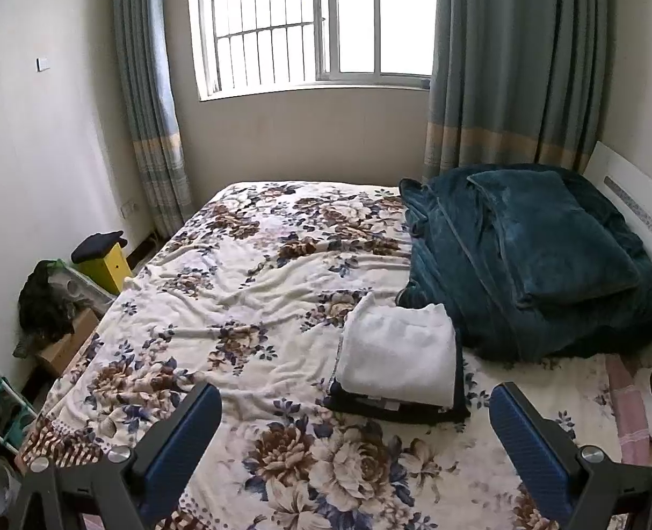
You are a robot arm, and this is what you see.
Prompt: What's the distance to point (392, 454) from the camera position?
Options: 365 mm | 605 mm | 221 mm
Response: 605 mm

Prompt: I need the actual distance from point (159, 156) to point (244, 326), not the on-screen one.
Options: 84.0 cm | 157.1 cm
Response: 157.1 cm

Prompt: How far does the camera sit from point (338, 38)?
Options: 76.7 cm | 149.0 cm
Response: 149.0 cm

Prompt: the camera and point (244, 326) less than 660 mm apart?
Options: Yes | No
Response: No

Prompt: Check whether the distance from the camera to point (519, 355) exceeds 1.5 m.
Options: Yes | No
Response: No

